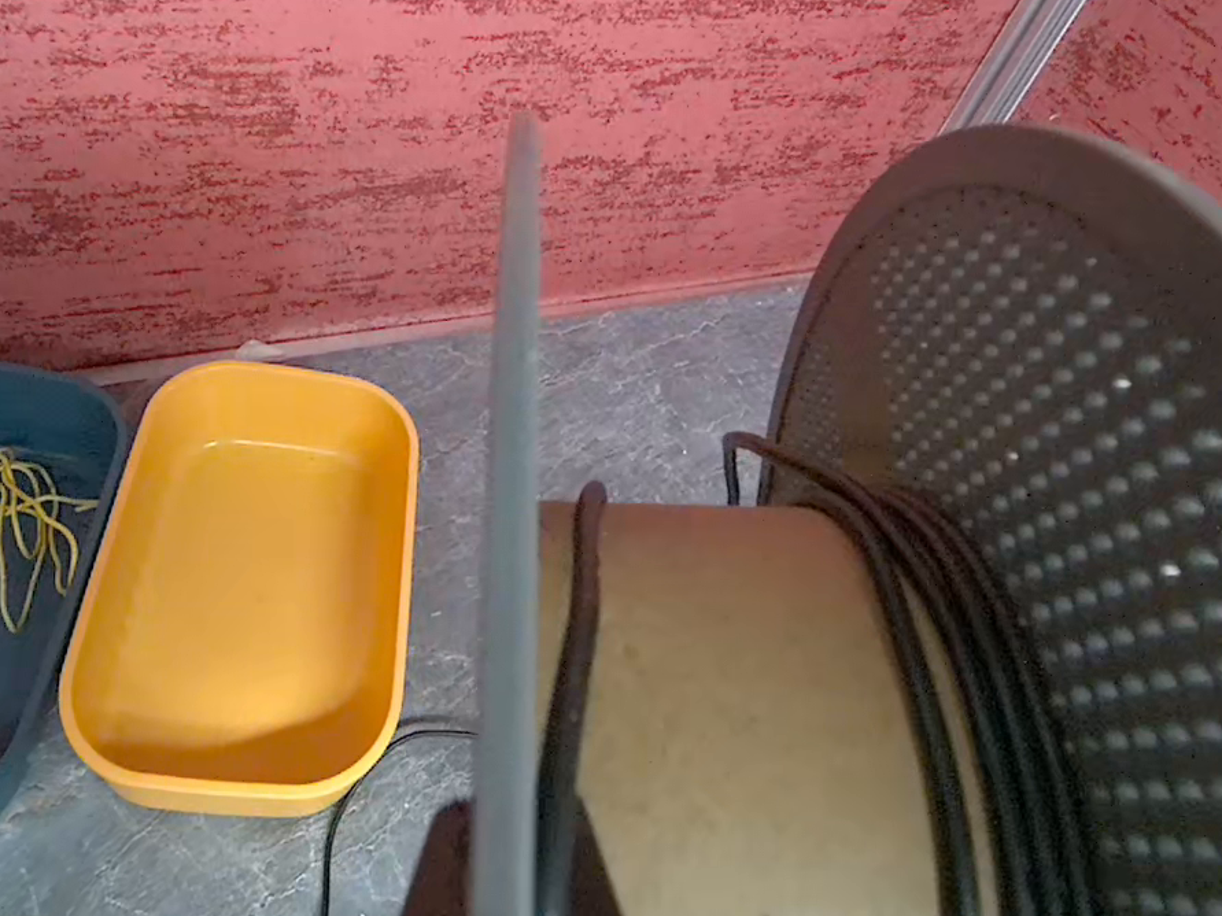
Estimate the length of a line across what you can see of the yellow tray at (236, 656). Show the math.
Physical size ≈ 25.2 cm
Opposite edges: (221, 813), (257, 364)
Apparent size = √((257 − 221)² + (813 − 364)²) = 450 px
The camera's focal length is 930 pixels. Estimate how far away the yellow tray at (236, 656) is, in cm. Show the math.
Depth = focal length × physical size / apparent size = 930 × 25.2 / 450 = 52.1 cm
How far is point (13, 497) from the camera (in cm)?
54.1
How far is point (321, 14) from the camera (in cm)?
53.4
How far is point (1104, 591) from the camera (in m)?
0.105
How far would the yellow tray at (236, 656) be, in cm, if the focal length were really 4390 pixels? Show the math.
Depth = focal length × physical size / apparent size = 4390 × 25.2 / 450 = 245.8 cm
